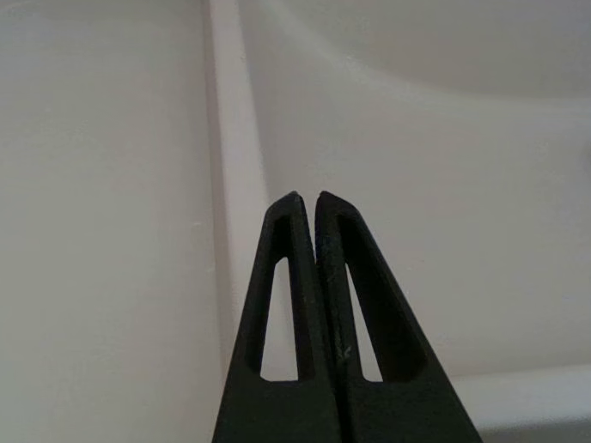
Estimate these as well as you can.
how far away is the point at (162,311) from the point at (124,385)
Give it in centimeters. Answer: Around 3.6 centimeters
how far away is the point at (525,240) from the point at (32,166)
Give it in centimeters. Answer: Around 28.4 centimeters
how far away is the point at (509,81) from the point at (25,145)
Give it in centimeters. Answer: Around 34.3 centimeters
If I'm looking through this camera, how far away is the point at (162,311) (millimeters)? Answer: Around 232 millimeters
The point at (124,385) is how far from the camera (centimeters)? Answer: Around 20.8 centimeters
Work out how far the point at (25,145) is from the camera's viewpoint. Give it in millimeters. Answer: Around 301 millimeters
